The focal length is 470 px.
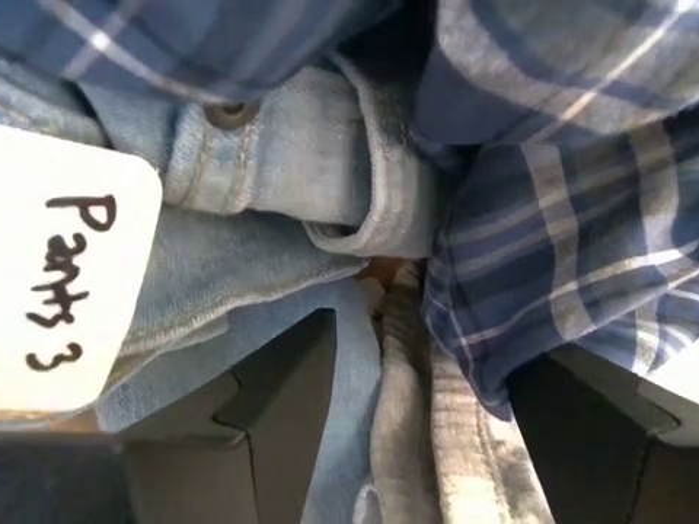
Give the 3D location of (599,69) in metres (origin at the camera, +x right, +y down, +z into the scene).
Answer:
(0.030, -0.023, 0.054)

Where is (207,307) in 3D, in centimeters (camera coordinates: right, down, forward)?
(-3.5, 1.1, 11.8)

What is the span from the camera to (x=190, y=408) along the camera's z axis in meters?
0.063

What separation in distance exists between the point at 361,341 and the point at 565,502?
9.5 cm

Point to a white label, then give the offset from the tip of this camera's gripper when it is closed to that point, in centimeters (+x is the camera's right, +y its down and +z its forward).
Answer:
(10,262), offset (-6.5, -1.9, -3.8)

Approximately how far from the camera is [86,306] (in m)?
0.080

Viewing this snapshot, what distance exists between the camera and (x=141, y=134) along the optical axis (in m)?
0.073

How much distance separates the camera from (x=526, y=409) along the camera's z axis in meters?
0.090

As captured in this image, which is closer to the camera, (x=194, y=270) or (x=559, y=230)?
(x=559, y=230)

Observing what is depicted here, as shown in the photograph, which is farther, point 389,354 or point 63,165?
point 389,354

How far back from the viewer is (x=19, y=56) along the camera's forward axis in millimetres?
53

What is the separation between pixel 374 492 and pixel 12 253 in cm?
10.5

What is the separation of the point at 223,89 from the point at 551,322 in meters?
0.065

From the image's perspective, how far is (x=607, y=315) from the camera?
0.076m

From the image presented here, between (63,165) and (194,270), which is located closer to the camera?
(63,165)

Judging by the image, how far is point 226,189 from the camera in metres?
0.085

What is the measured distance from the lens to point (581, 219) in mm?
80

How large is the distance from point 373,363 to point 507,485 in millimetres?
58
